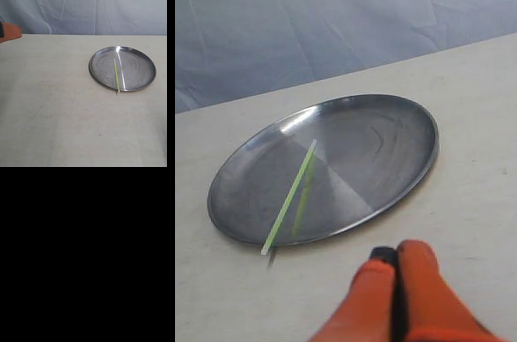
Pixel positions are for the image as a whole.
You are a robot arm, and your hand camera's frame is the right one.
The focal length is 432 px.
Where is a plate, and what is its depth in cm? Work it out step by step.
Pixel: (378, 141)
Endpoints: (210, 219), (435, 123)
Apparent span = √((435 − 210)² + (219 − 123)²) = 245 px
Real span ≈ 25.3 cm
Distance from the camera = focal length × real span / apparent span = 432 × 25.3 / 245 = 44.6 cm
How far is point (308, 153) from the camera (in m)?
0.511
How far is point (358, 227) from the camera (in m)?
0.383
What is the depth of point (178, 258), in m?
0.424
